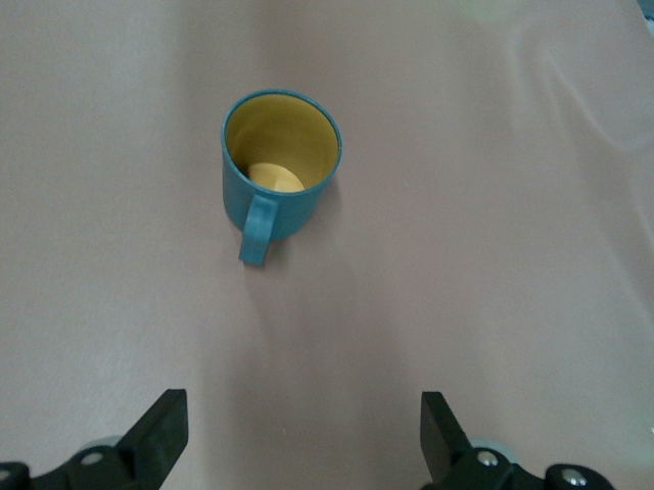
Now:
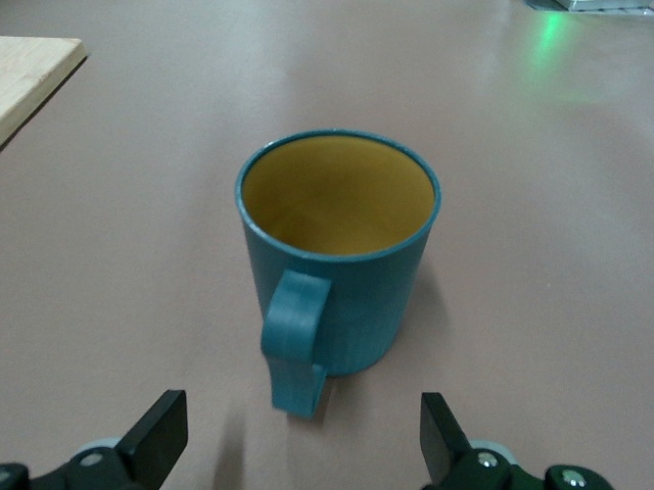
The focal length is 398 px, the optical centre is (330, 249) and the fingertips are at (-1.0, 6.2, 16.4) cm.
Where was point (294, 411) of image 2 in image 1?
[251, 261]
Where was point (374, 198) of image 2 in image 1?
[299, 133]
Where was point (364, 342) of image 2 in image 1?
[290, 224]
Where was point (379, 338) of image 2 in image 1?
[299, 221]
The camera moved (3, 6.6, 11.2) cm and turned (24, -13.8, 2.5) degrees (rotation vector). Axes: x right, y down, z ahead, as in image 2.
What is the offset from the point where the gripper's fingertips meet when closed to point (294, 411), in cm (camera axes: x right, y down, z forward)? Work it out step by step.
Same point in image 1: (251, 261)
Lens distortion: small
Without the rotation = (251, 261) rotated by (-24, 13.8, -2.5) degrees = (351, 441)
Parallax in x = 351 − 294 = 57 px
Pixels from centre = 351 − 330 = 21 px
Depth = (focal length × move right − pixels from centre × move ahead) / parallax = (398 × 3 − 21 × 11.2) / 57 = (1194 − 235.2) / 57 = 958.8 / 57 = 16.8 cm
Right of the camera = (x − centre x) × depth / focal length = (294 − 330) × 16.8 / 398 = -1.5 cm
Down from the camera = (y − centre y) × depth / focal length = (411 − 249) × 16.8 / 398 = 6.8 cm
Offset = (right, down, depth) − fingertips = (-1.5, 6.8, 16.8) − (-1.0, 6.2, 16.4) = (-0.5, 0.6, 0.4) cm
Would closing now pinch that exact spot? yes
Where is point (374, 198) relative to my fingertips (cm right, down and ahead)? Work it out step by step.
Same point in image 1: (299, 133)
Lens distortion: small
Without the rotation = (299, 133) rotated by (-24, 13.8, -2.5) degrees = (395, 303)
Parallax in y = 303 − 198 = 105 px
Pixels from centre = 303 − 249 = 54 px
Depth = (focal length × move down − pixels from centre × move ahead) / parallax = (398 × 6.6 − 54 × 11.2) / 105 = (2626.8 − 604.8) / 105 = 2022 / 105 = 19.3 cm
Right of the camera = (x − centre x) × depth / focal length = (374 − 330) × 19.3 / 398 = 2.1 cm
Down from the camera = (y − centre y) × depth / focal length = (198 − 249) × 19.3 / 398 = -2.5 cm
Offset = (right, down, depth) − fingertips = (2.1, -2.5, 19.3) − (-1.0, 6.2, 16.4) = (3.1, -8.7, 2.9) cm
Would closing now pinch that exact spot? no
